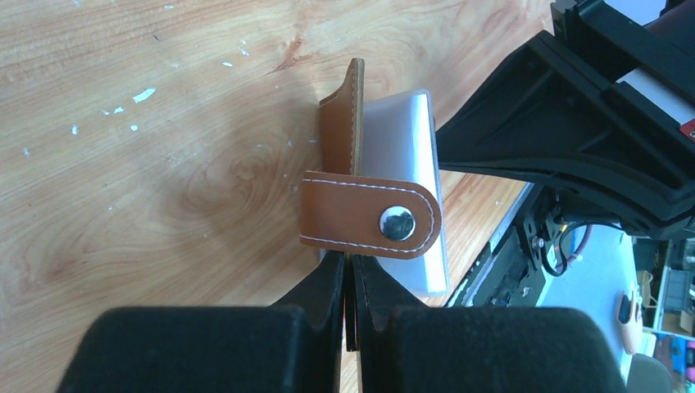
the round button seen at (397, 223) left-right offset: 13 millimetres to the right
